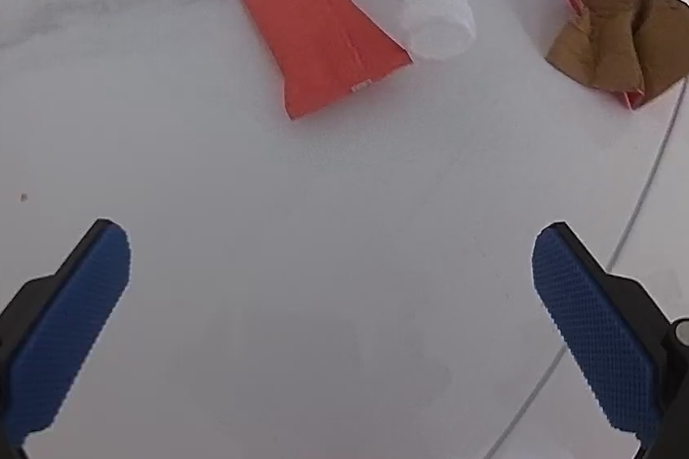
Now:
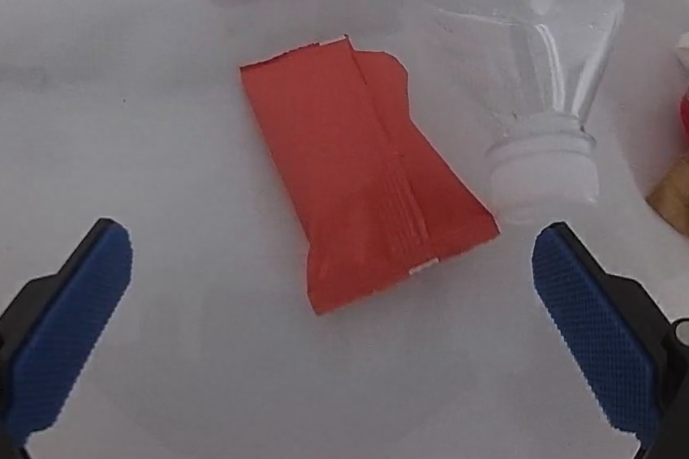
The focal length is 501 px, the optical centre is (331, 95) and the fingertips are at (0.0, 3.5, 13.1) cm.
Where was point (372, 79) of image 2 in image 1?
out of view
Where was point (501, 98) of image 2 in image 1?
out of view
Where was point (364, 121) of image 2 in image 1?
[318, 2]
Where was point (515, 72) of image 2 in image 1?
out of view
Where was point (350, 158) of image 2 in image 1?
[310, 23]
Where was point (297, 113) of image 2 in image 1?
[275, 4]
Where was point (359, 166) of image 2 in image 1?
[316, 27]
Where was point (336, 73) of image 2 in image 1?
out of view
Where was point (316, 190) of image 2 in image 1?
[290, 50]
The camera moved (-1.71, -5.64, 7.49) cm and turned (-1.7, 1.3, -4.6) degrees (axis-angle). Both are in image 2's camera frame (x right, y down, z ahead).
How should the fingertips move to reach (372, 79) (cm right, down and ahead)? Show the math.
Same point in image 1: out of view, so can't triangulate
Depth ≈ 15.4 cm
Right of the camera = (x - centre x) * depth / focal length = (372 - 331) * 15.4 / 501 = 1.3 cm
Down from the camera = (y - centre y) * depth / focal length = (79 - 95) * 15.4 / 501 = -0.5 cm
Offset = (right, down, depth) - fingertips = (1.3, -0.5, 15.4) - (0.0, 3.5, 13.1) = (1.3, -4.0, 2.3) cm
Between the fingers? no
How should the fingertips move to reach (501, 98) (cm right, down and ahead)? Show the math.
Same point in image 1: out of view, so can't triangulate
Depth ≈ 13.9 cm
Right of the camera ≈ 4.9 cm
Down from the camera ≈ 0.1 cm
Offset = (right, down, depth) - fingertips = (4.9, 0.1, 13.9) - (0.0, 3.5, 13.1) = (4.9, -3.4, 0.8) cm
Between the fingers? no
